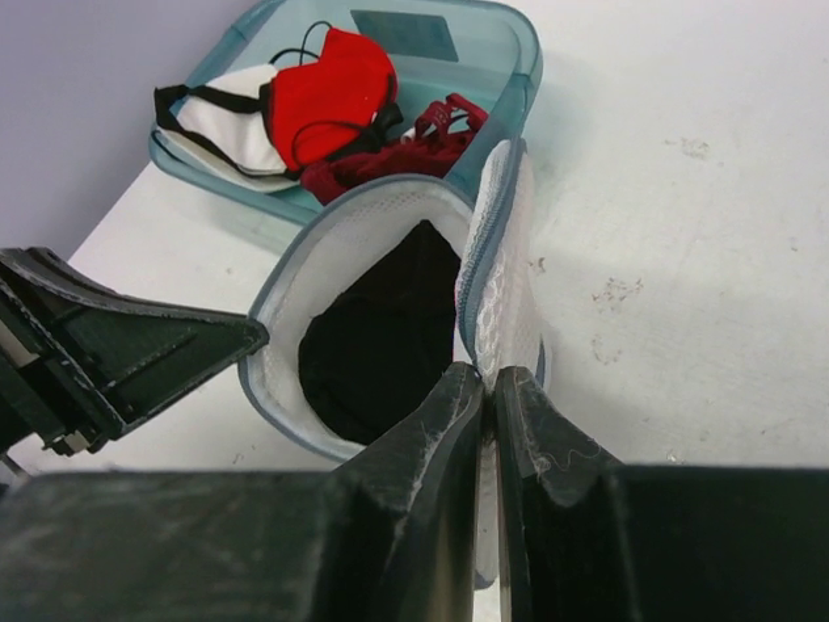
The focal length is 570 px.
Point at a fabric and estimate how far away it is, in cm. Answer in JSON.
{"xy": [424, 155], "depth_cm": 42.7}
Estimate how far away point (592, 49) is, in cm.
54.8
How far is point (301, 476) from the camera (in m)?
0.035
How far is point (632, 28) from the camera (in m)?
0.547
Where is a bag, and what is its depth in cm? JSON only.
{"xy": [269, 120], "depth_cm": 56.3}
